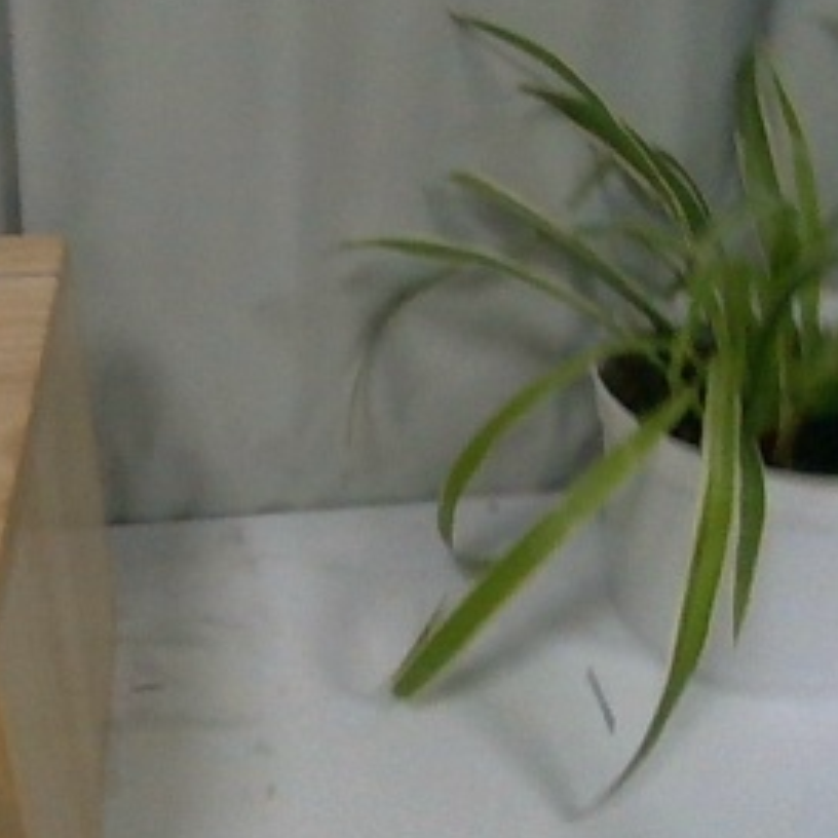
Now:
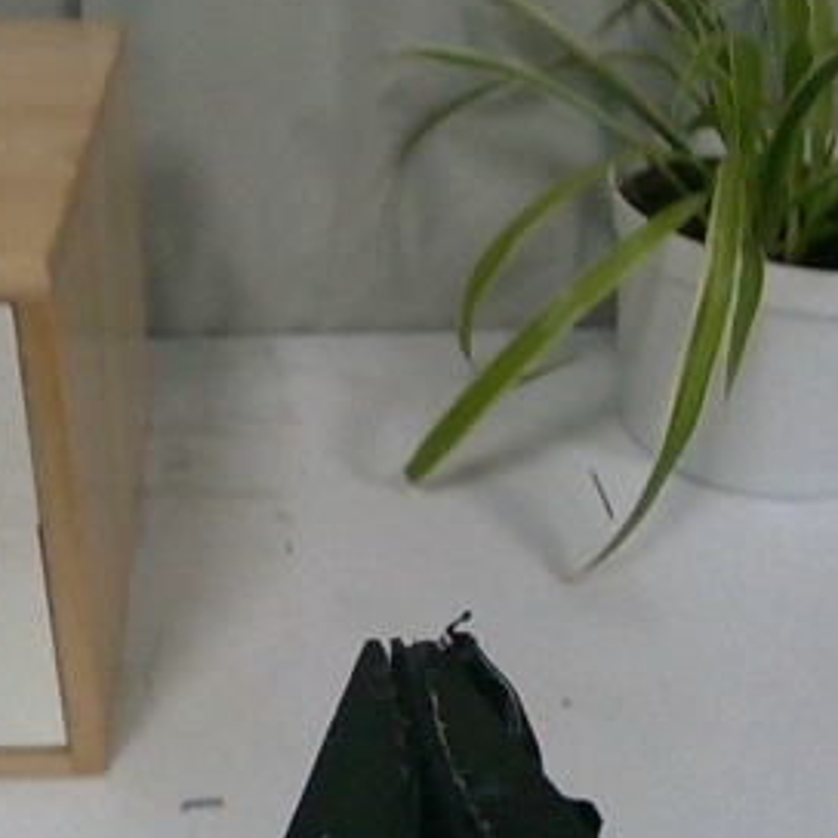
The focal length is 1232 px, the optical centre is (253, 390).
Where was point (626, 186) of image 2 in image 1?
[609, 371]
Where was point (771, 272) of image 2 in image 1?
[772, 484]
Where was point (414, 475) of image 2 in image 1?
[401, 693]
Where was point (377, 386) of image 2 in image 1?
[355, 575]
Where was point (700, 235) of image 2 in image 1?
[695, 440]
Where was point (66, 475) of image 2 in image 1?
[19, 836]
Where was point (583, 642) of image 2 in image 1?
out of view
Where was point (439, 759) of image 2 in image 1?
on the gripper
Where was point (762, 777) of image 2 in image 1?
out of view
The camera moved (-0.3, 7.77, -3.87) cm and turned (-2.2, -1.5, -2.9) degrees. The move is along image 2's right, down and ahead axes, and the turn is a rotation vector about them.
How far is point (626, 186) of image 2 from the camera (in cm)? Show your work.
Match in image 1: (609, 371)
Lens distortion: small
Without the rotation = (609, 371) rotated by (2.2, 1.5, 2.9) degrees = (646, 342)
Disparity in y = 342 - 186 = 156 px
Pixels from centre = 342 - 390 = -48 px
Depth = (focal length * move down - pixels from centre * move ahead) / disparity = (1232 * 7.77 - (-48) * (-3.87)) / 156 = (9572.64 - 185.76) / 156 = 9386.88 / 156 = 60.2 cm
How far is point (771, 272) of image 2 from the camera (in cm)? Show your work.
Match in image 1: (772, 484)
Lens distortion: small
Without the rotation = (772, 484) rotated by (2.2, 1.5, 2.9) degrees = (805, 465)
Disparity in y = 465 - 272 = 193 px
Pixels from centre = 465 - 390 = 75 px
Depth = (focal length * move down - pixels from centre * move ahead) / disparity = (1232 * 7.77 - 75 * (-3.87)) / 193 = (9572.64 - (-290.25)) / 193 = 9862.89 / 193 = 51.1 cm
